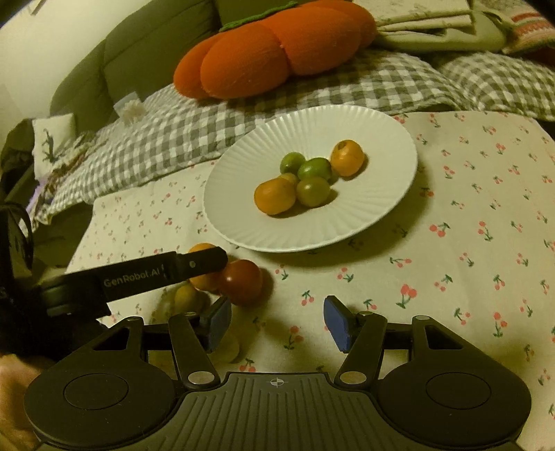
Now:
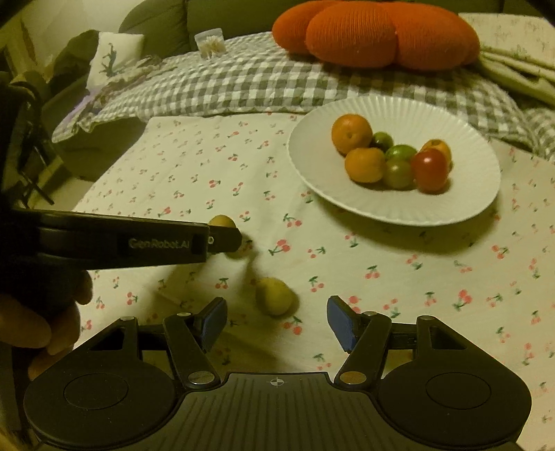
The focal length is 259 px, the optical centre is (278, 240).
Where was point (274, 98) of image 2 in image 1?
[192, 150]
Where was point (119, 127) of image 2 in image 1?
[72, 213]
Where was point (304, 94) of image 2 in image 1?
[216, 138]
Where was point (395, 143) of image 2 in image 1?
[306, 159]
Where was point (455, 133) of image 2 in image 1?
[364, 125]
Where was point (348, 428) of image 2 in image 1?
on the gripper
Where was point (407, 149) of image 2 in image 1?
[317, 162]
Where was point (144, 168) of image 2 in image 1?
[100, 251]
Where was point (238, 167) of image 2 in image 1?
[174, 230]
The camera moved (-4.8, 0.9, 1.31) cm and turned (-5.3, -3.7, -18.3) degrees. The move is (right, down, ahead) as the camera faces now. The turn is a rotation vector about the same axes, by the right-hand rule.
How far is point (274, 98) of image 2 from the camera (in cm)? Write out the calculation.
In image 1: (192, 150)
Lens distortion: too large to triangulate
Depth by eye ≈ 34.5 cm
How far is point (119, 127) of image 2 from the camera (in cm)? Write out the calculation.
In image 1: (72, 213)
Lens distortion: too large to triangulate
Depth by eye ≈ 54.7 cm
